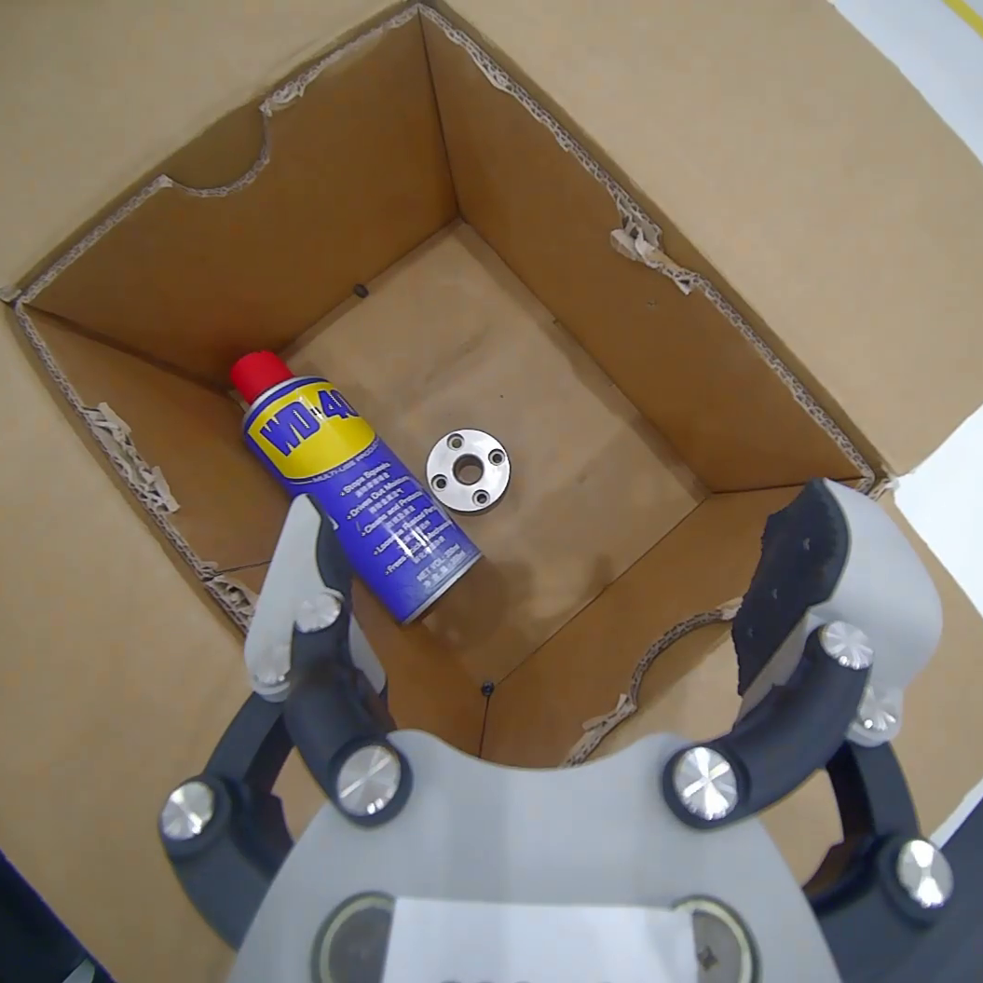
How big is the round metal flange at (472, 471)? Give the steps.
Actual span ≈ 5.6 cm
Edges: (426, 471), (510, 471)
Span in pixels = 510 - 426 = 84 px
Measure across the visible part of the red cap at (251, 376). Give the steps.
Actual span ≈ 3.3 cm
Edges: (234, 387), (280, 359)
Span in pixels = √((280 - 234)² + (387 - 359)²) = 54 px
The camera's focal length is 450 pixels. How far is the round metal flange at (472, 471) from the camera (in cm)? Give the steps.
Distance = focal length · actual span / span in pixels = 450 · 5.6 / 84 = 30.0 cm
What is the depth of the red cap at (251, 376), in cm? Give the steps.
Distance = focal length · actual span / span in pixels = 450 · 3.3 / 54 = 27.5 cm
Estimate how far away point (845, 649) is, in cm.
7.2
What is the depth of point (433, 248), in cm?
33.3
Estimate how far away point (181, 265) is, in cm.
21.5
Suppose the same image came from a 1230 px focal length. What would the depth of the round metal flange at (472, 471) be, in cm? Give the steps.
Distance = focal length · actual span / span in pixels = 1230 · 5.6 / 84 = 82.0 cm
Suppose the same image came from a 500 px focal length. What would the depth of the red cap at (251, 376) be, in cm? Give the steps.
Distance = focal length · actual span / span in pixels = 500 · 3.3 / 54 = 30.6 cm
